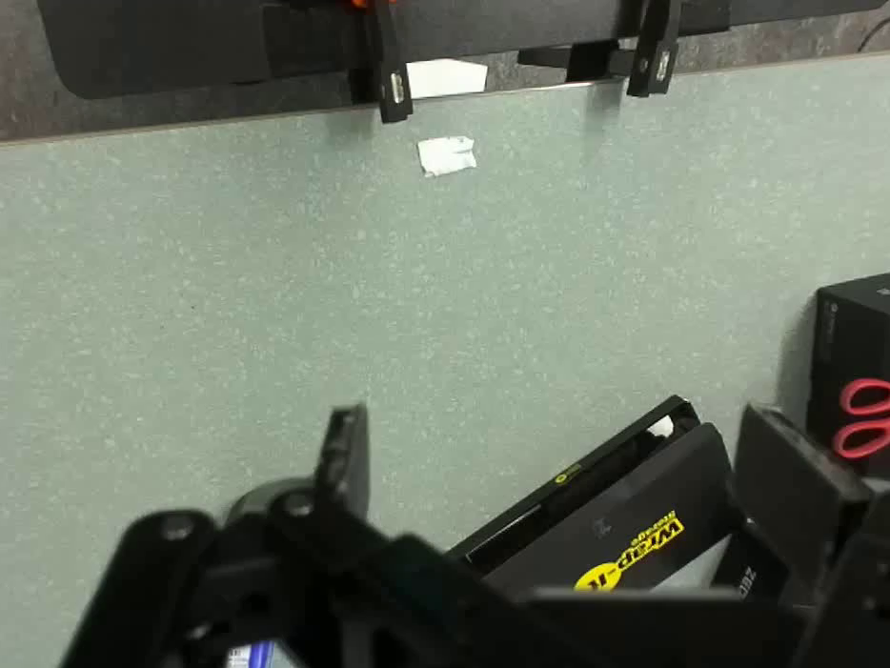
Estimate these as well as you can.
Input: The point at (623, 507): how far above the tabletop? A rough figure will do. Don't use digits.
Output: five centimetres
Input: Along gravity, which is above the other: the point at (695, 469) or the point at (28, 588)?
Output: the point at (695, 469)
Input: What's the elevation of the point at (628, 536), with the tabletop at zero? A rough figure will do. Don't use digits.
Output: five centimetres
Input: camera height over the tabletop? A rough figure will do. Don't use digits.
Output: fifty-one centimetres
